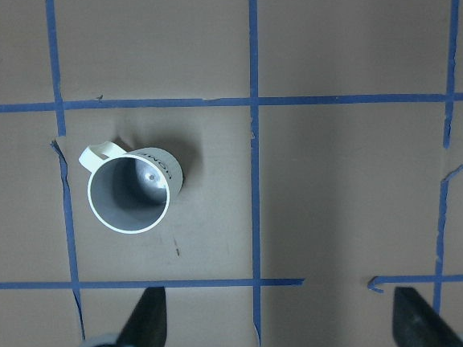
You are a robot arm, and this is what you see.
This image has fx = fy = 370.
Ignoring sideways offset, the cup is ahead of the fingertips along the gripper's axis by 30.9 centimeters.
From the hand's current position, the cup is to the left.
